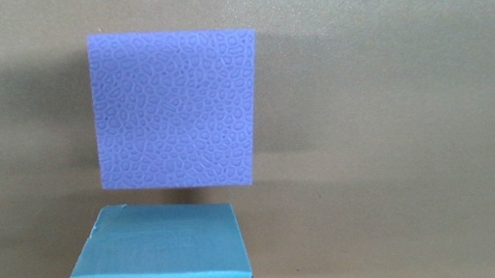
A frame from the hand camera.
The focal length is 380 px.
How much is the width of the purple block at 172,92? Measure in inches. Answer: 2.3 in
Estimate, in the real 3D scene, the distance from the purple block at 172,92 to the blue block at 161,277. Measure in inches. Answer: 2.6 in
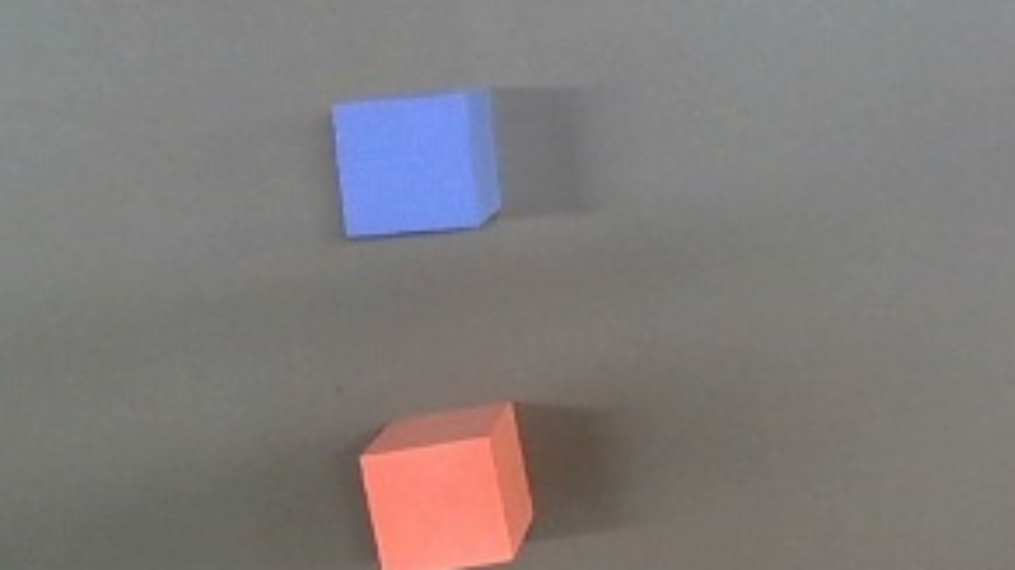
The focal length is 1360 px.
How much is the width of the small matte sky-blue cube? Measure in inches. Answer: 2.7 in
Estimate, in the real 3D scene, the distance from the orange block at 446,480 to the small matte sky-blue cube at 414,159. Measure in inches. Answer: 5.9 in
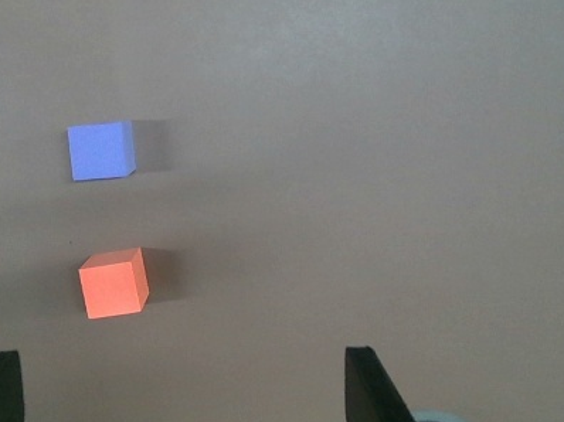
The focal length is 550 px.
Estimate, in the real 3D scene, the distance from the orange block at 114,279 to the small matte sky-blue cube at 101,149. Measure in inches. Answer: 5.9 in
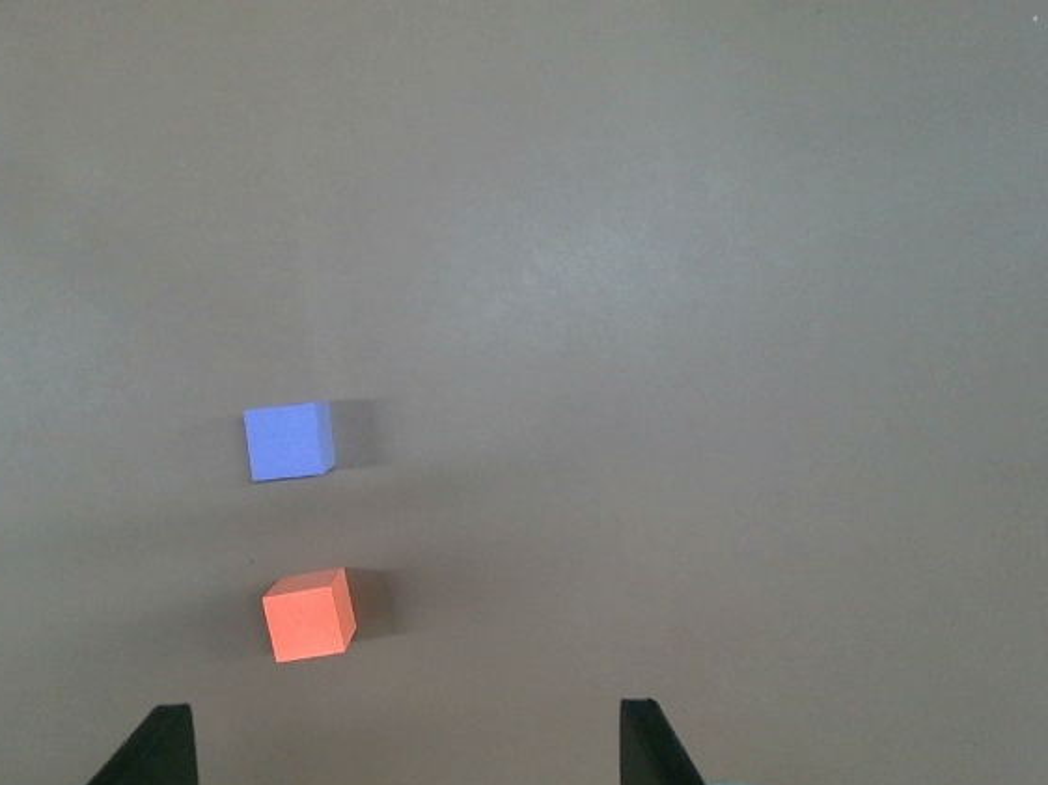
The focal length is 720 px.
Estimate, in the real 3D scene, the distance from the orange block at 308,606 to the small matte sky-blue cube at 291,446. Measure in inches. Answer: 5.5 in
